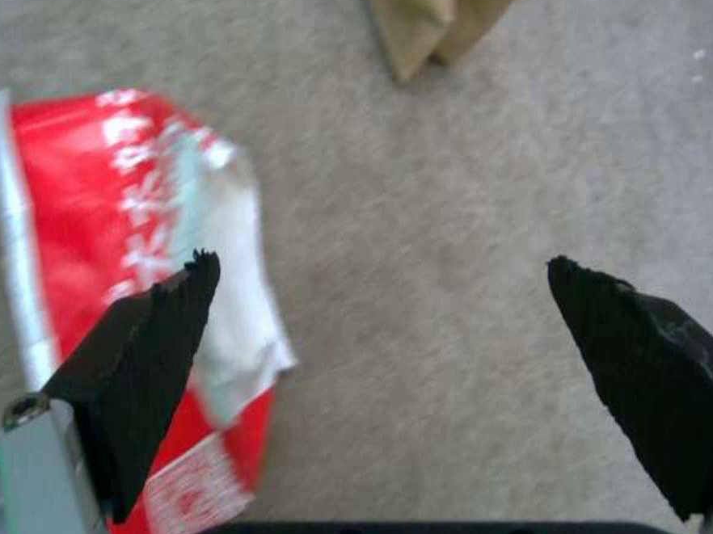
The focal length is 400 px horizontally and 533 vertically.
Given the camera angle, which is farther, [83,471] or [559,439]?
[559,439]

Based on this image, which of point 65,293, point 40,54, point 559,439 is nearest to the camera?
point 65,293

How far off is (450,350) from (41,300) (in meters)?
0.200

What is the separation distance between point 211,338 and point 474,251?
17.5 cm

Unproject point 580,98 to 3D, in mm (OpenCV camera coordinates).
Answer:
(194, -110, 341)

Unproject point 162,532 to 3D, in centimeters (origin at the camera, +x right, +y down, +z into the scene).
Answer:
(-7.2, 7.4, 14.5)

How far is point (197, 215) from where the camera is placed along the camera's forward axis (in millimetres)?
168

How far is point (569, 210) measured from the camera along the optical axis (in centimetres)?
30.7

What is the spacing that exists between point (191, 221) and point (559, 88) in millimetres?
307

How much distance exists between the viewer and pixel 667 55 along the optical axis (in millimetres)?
413

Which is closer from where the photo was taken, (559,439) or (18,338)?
(18,338)

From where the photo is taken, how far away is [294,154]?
0.732ft

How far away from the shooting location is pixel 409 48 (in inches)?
9.91

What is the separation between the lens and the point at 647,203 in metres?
0.349

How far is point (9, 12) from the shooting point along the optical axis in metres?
0.180

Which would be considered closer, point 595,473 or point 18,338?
point 18,338

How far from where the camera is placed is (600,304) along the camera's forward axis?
102 mm

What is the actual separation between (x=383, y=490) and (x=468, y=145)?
18.0 centimetres

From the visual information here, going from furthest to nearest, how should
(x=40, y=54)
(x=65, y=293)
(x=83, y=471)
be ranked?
(x=40, y=54) → (x=65, y=293) → (x=83, y=471)

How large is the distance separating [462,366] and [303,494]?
0.360 feet

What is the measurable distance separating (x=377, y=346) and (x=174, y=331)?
5.47 inches

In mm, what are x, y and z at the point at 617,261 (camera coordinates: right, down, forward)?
(209, -3, 317)

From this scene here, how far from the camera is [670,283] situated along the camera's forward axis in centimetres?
33.9
